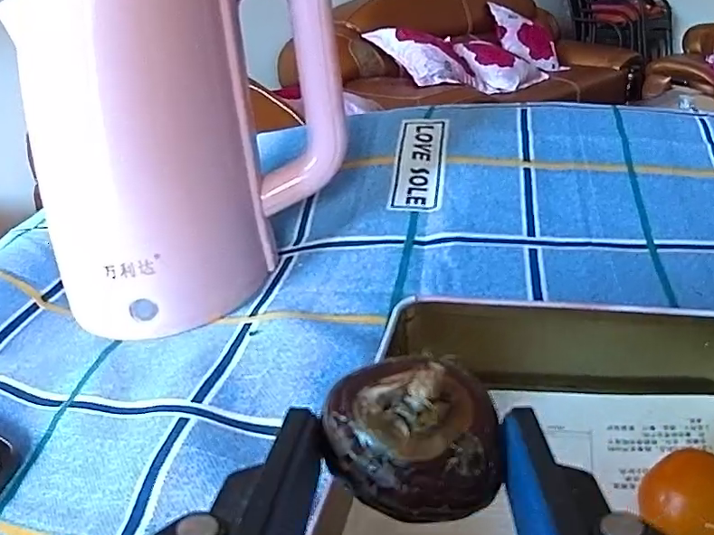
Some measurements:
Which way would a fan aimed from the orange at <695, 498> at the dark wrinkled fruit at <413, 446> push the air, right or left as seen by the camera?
left
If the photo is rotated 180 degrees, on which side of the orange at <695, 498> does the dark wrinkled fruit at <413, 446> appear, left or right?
right
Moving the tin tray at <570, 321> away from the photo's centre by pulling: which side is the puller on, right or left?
right
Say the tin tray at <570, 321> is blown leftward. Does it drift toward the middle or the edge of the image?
the middle
